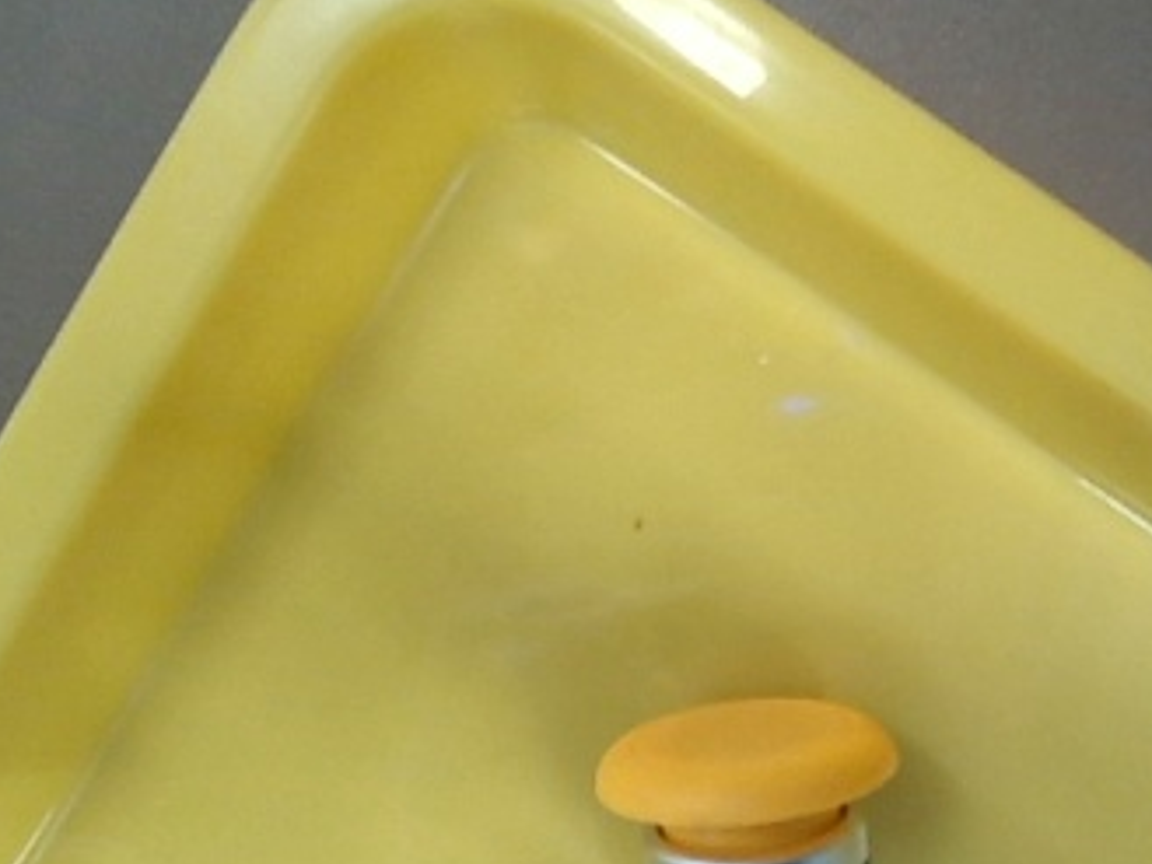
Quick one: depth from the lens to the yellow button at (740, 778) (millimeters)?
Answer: 169
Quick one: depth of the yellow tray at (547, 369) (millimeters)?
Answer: 193
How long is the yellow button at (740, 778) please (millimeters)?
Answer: 37
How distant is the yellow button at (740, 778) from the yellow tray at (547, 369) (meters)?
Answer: 0.064
